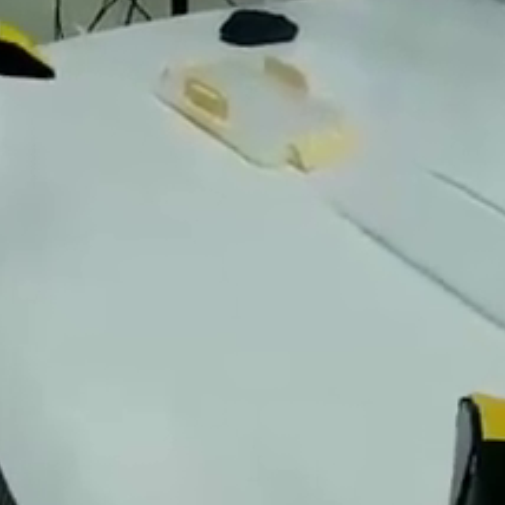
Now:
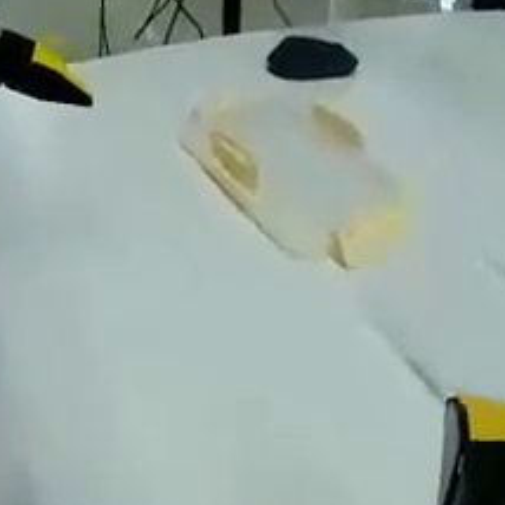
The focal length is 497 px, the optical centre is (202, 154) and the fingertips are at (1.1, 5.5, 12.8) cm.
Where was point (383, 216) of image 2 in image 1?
[330, 135]
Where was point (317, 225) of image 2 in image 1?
[277, 143]
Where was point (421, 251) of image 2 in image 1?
[366, 160]
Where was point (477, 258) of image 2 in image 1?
[415, 165]
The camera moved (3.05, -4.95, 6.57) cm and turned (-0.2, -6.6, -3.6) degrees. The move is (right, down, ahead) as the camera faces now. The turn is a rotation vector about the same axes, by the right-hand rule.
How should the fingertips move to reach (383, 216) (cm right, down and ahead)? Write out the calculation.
Same point in image 1: (330, 135)
Lens distortion: small
Without the rotation = (330, 135) rotated by (0.2, 6.6, 3.6) degrees = (394, 143)
Disparity in y = 143 - 216 = -73 px
Pixels from centre = 143 - 154 = -11 px
Depth = (focal length · move down - pixels from centre · move ahead) / disparity = (497 · (-4.95) - (-11) · 6.57) / (-73) = (-2460.15 - (-72.27)) / (-73) = -2387.88 / (-73) = 32.7 cm
Right of the camera ≈ 12.6 cm
Down from the camera ≈ 4.3 cm
Offset = (right, down, depth) - fingertips = (12.6, 4.3, 32.7) - (1.1, 5.5, 12.8) = (11.5, -1.2, 19.9) cm
Between the fingers? no
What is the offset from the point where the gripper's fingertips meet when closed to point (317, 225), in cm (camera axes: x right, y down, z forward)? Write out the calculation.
Same point in image 1: (277, 143)
Lens distortion: small
Without the rotation = (277, 143) rotated by (0.2, 6.6, 3.6) degrees = (337, 148)
Disparity in y = 148 - 225 = -77 px
Pixels from centre = 148 - 154 = -6 px
Depth = (focal length · move down - pixels from centre · move ahead) / disparity = (497 · (-4.95) - (-6) · 6.57) / (-77) = (-2460.15 - (-39.42)) / (-77) = -2420.73 / (-77) = 31.4 cm
Right of the camera ≈ 7.5 cm
Down from the camera ≈ 4.6 cm
Offset = (right, down, depth) - fingertips = (7.5, 4.6, 31.4) - (1.1, 5.5, 12.8) = (6.4, -0.9, 18.6) cm
Between the fingers? no
